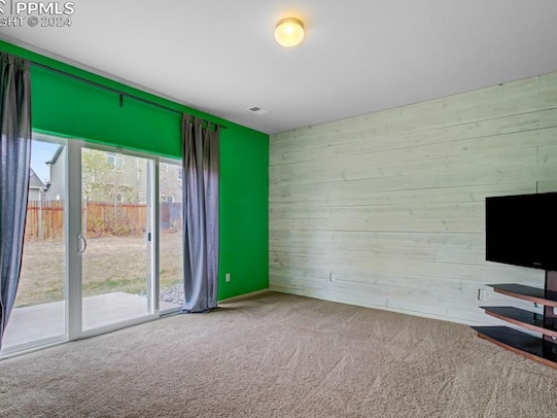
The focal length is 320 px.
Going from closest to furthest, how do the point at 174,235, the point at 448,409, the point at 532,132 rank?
1. the point at 448,409
2. the point at 532,132
3. the point at 174,235

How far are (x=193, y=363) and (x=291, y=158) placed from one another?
3.47m

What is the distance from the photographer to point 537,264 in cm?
276

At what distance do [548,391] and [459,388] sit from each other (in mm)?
600

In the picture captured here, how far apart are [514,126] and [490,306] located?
196 centimetres

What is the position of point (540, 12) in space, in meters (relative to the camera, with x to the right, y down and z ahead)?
(1.86, -1.40, 2.27)

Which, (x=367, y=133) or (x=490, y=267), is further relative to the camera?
(x=367, y=133)

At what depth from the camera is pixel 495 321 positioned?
3.49 m

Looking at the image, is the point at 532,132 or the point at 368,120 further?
the point at 368,120

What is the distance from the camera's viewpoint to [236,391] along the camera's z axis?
2263mm

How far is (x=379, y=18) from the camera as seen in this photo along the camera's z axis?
2318 mm

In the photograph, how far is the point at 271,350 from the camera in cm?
296

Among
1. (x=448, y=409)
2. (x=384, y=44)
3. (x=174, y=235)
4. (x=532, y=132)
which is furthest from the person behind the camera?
(x=174, y=235)

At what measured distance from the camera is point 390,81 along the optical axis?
339cm

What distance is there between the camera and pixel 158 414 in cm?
200

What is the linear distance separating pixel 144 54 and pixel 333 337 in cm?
328

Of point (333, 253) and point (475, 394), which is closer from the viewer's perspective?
point (475, 394)

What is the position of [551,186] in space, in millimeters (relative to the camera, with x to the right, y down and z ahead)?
(2710, -220, 3181)

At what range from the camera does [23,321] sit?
2918 mm

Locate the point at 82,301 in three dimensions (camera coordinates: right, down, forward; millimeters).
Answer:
(-1990, 937, 3207)

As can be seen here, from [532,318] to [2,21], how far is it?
505 cm

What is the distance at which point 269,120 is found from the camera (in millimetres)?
4746

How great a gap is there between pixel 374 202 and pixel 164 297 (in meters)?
3.03
